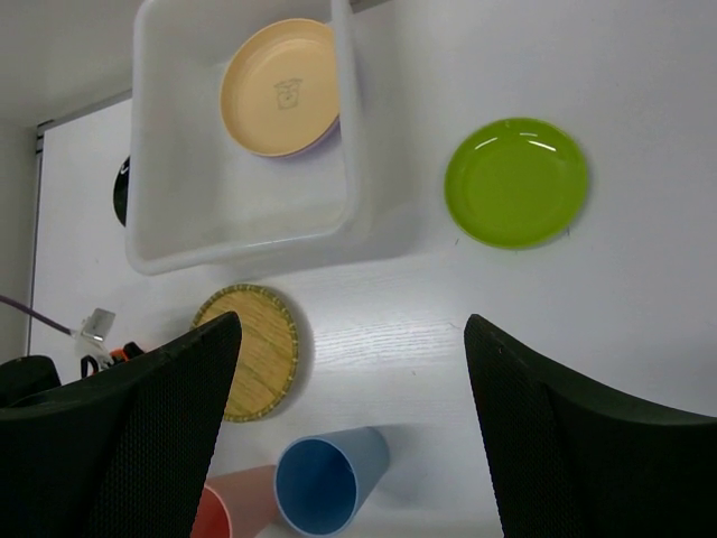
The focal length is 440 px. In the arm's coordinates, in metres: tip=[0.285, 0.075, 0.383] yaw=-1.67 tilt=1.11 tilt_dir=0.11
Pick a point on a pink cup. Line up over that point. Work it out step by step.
Pink cup: pixel (238, 503)
Spot straight below the gripper: (491, 344)
Gap right in the picture ~ -0.243 m
Gap up in the picture ~ -0.162 m
Picture right, in the arm's axes = (cos(yaw), sin(yaw)) = (cos(-1.67), sin(-1.67)) = (-0.099, -0.995)
Picture up, in the arm's axes = (-sin(yaw), cos(yaw)) = (0.995, -0.099)
Move = gap right * picture right + gap up * picture up = -0.243 * (-0.099, -0.995) + (-0.162) * (0.995, -0.099) = (-0.137, 0.258) m
Goal = tip + move = (0.285, 0.075) + (-0.137, 0.258) = (0.148, 0.333) m
Length of the move = sqrt((-0.137)**2 + 0.258**2) = 0.292 m
Lined up before the move (within 0.02 m)? 0.292 >= 0.02, so no
